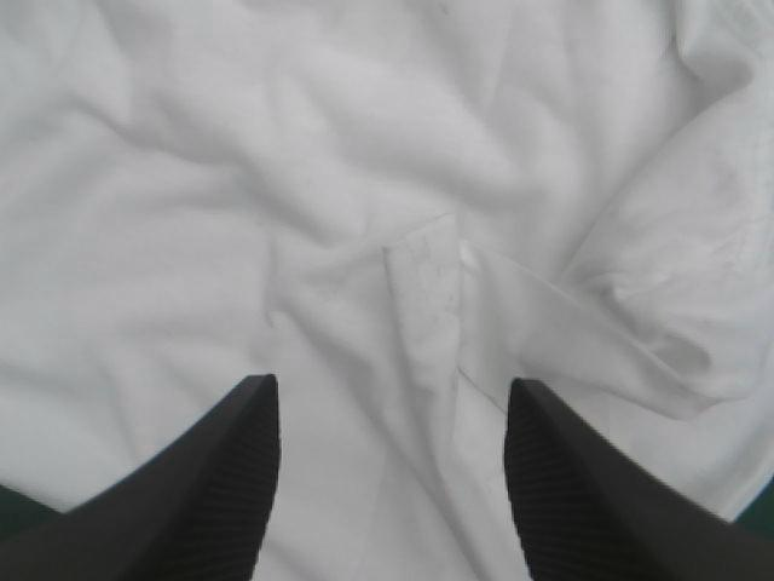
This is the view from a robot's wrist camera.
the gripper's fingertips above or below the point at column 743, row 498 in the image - Above.
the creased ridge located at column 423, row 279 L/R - Right.
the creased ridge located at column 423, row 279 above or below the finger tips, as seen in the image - Above.
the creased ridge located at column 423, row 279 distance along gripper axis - 96 mm.
